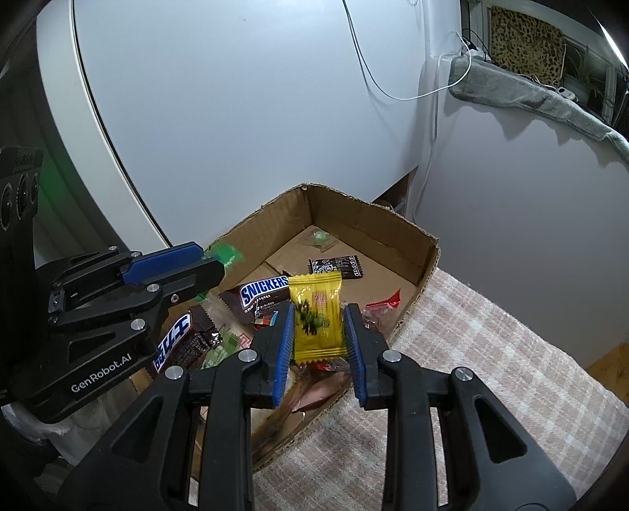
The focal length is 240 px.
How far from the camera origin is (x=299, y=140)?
30.7cm

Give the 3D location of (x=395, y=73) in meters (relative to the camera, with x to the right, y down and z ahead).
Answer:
(0.150, -0.335, 0.355)

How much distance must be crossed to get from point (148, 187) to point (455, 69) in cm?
60.0

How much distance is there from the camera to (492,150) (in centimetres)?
42.2

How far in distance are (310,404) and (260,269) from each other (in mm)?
154

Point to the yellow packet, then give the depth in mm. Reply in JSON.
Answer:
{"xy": [317, 314], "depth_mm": 117}

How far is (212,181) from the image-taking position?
24.9 cm

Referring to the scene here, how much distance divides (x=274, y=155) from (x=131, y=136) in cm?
18.0

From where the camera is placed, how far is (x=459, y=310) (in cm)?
20.0

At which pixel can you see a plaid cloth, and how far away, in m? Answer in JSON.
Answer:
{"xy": [492, 353], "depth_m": 0.164}

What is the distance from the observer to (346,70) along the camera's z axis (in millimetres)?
287

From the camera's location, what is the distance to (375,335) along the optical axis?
3.50 inches

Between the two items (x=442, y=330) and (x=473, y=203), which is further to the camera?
(x=473, y=203)

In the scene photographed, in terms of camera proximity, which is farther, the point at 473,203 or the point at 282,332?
the point at 473,203

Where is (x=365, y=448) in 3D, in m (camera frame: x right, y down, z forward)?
(0.037, 0.152, 0.136)

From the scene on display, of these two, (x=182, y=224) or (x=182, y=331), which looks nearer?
(x=182, y=331)

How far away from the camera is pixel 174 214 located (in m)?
0.232

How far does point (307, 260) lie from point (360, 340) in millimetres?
179

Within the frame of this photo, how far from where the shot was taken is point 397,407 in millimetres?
53
